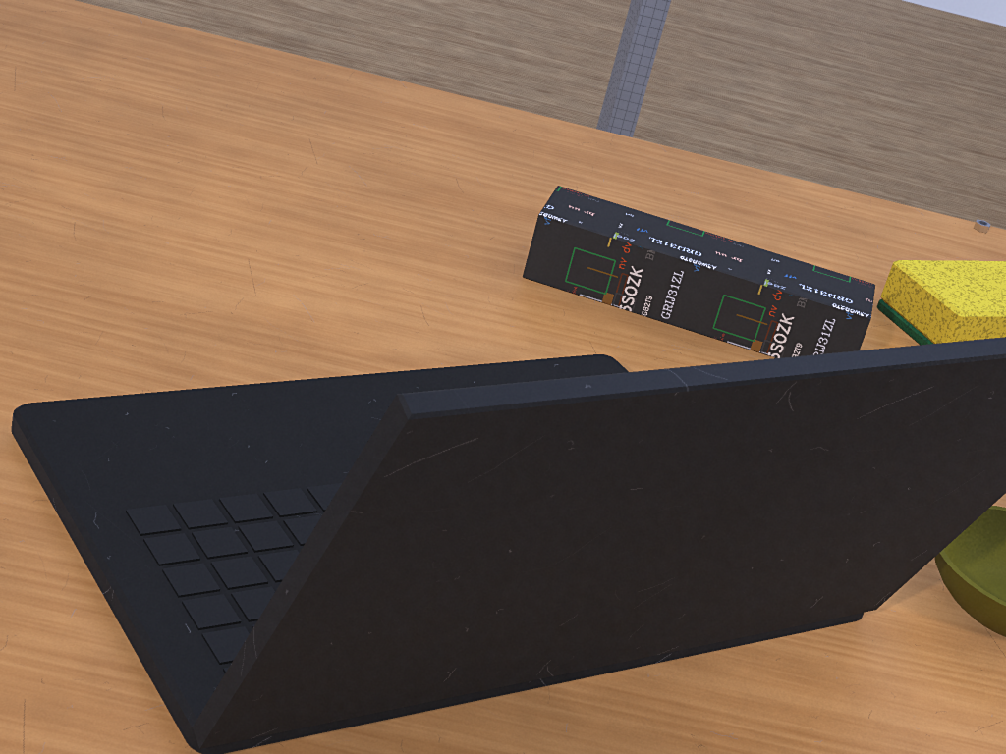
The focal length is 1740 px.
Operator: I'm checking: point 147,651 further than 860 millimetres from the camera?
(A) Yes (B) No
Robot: (B) No
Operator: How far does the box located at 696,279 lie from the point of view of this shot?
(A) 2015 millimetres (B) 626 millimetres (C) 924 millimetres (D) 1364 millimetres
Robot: (C) 924 millimetres
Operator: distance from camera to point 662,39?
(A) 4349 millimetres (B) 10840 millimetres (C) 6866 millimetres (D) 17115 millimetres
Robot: (A) 4349 millimetres
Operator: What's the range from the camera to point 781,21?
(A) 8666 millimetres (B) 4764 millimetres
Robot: (B) 4764 millimetres
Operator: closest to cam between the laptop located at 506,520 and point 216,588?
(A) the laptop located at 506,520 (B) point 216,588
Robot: (A) the laptop located at 506,520
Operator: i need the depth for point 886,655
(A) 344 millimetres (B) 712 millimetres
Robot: (B) 712 millimetres
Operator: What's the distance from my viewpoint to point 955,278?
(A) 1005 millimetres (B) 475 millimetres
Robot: (A) 1005 millimetres
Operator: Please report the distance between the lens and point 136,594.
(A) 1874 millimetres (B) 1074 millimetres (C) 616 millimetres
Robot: (C) 616 millimetres
